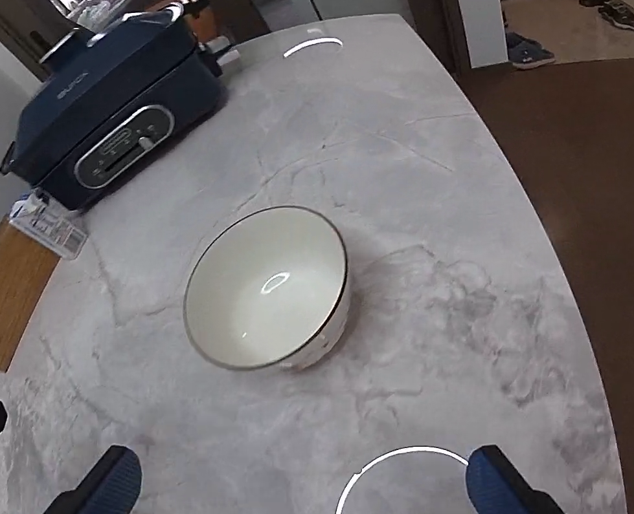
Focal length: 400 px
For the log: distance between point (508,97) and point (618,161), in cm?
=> I'd say 56.8 centimetres.
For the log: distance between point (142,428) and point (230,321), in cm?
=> I'd say 12.5 centimetres.
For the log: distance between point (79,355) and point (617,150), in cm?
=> I'd say 178.1 centimetres.
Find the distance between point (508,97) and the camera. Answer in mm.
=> 1552 millimetres from the camera.
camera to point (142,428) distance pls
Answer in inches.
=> The depth is 11.5 inches.
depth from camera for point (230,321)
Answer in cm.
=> That's 29.6 centimetres.
